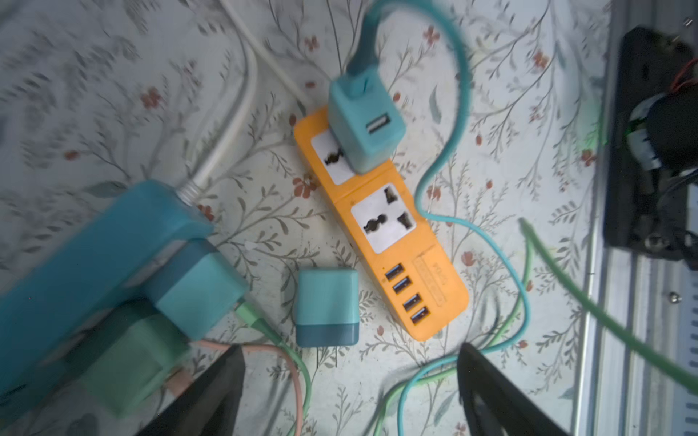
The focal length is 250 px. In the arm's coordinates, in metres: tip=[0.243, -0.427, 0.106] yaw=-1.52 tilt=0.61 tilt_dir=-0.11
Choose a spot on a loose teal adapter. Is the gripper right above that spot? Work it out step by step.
Loose teal adapter: pixel (326, 305)
Going straight down, the gripper lands at: (338, 315)
Offset right in the image ≈ -0.008 m
Offset up in the image ≈ 0.006 m
Image right, in the arm's axes = (cos(yaw), sin(yaw)) = (cos(-1.52), sin(-1.52)) = (0.051, -0.999)
Image up, in the arm's axes = (-sin(yaw), cos(yaw)) = (0.999, 0.051)
Move = offset right * image right + offset up * image up = -0.008 * (0.051, -0.999) + 0.006 * (0.999, 0.051) = (0.006, 0.008) m
New position = tip + move = (0.243, -0.427) + (0.006, 0.008) = (0.249, -0.419) m
Distance to move = sqrt(0.006^2 + 0.008^2) = 0.010 m
Lined up (within 0.02 m)? 0.010 < 0.02, so yes
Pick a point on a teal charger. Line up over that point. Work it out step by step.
Teal charger: pixel (365, 129)
Going straight down, the gripper lands at: (338, 315)
Offset right in the image ≈ 0.010 m
Offset up in the image ≈ 0.093 m
Image right, in the arm's axes = (cos(yaw), sin(yaw)) = (cos(-1.52), sin(-1.52)) = (0.051, -0.999)
Image up, in the arm's axes = (-sin(yaw), cos(yaw)) = (0.999, 0.051)
Move = offset right * image right + offset up * image up = 0.010 * (0.051, -0.999) + 0.093 * (0.999, 0.051) = (0.093, -0.005) m
New position = tip + move = (0.243, -0.427) + (0.093, -0.005) = (0.336, -0.432) m
Distance to move = sqrt(0.093^2 + (-0.005)^2) = 0.093 m
Lined up before moving (within 0.02 m)? 0.093 >= 0.02, so no
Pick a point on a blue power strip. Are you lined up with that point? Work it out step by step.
Blue power strip: pixel (93, 245)
Going straight down, the gripper lands at: (338, 315)
Offset right in the image ≈ -0.122 m
Offset up in the image ≈ 0.041 m
Image right, in the arm's axes = (cos(yaw), sin(yaw)) = (cos(-1.52), sin(-1.52)) = (0.051, -0.999)
Image up, in the arm's axes = (-sin(yaw), cos(yaw)) = (0.999, 0.051)
Move = offset right * image right + offset up * image up = -0.122 * (0.051, -0.999) + 0.041 * (0.999, 0.051) = (0.035, 0.124) m
New position = tip + move = (0.243, -0.427) + (0.035, 0.124) = (0.278, -0.303) m
Distance to move = sqrt(0.035^2 + 0.124^2) = 0.129 m
Lined up (within 0.02 m)? 0.129 >= 0.02, so no
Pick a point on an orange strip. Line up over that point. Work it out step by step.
Orange strip: pixel (382, 226)
Going straight down, the gripper lands at: (338, 315)
Offset right in the image ≈ 0.029 m
Offset up in the image ≈ 0.053 m
Image right, in the arm's axes = (cos(yaw), sin(yaw)) = (cos(-1.52), sin(-1.52)) = (0.051, -0.999)
Image up, in the arm's axes = (-sin(yaw), cos(yaw)) = (0.999, 0.051)
Move = offset right * image right + offset up * image up = 0.029 * (0.051, -0.999) + 0.053 * (0.999, 0.051) = (0.054, -0.026) m
New position = tip + move = (0.243, -0.427) + (0.054, -0.026) = (0.297, -0.453) m
Distance to move = sqrt(0.054^2 + (-0.026)^2) = 0.060 m
Lined up before moving (within 0.02 m)? 0.060 >= 0.02, so no
